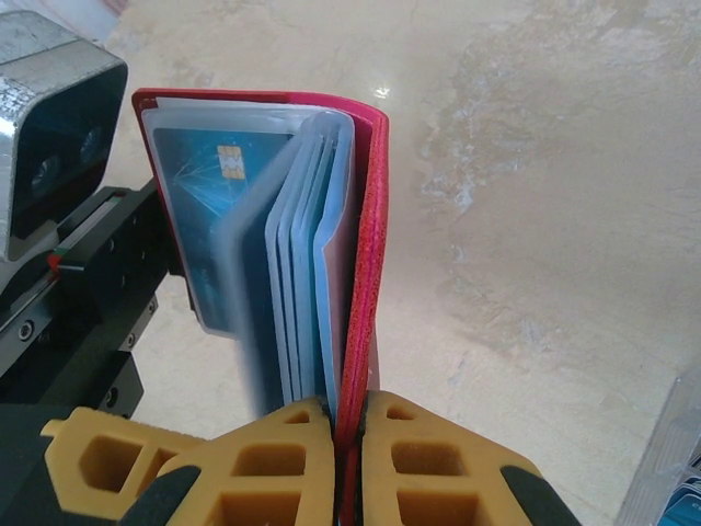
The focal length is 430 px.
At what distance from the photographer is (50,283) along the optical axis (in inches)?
4.95

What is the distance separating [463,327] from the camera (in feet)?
0.972

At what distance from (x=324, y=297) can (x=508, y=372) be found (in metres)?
0.236

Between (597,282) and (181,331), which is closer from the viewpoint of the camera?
(597,282)

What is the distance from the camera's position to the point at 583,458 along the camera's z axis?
0.250 meters

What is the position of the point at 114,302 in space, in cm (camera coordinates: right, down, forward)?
(-7.8, 1.4, 14.4)

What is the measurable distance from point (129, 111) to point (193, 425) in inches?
14.66

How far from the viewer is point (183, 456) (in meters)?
0.066

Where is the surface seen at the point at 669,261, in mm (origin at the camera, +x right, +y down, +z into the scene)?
(197, 1, 261)

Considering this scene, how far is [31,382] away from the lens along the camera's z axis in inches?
4.62

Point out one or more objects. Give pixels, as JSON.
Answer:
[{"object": "gold chip", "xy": [231, 162]}]

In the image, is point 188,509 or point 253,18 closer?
point 188,509

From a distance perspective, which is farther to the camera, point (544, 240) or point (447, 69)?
point (447, 69)

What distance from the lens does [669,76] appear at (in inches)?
11.45

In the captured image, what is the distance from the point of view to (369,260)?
0.232 ft

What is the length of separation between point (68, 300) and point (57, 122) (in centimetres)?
6.1

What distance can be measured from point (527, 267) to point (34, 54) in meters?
0.280

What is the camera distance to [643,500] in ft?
0.770
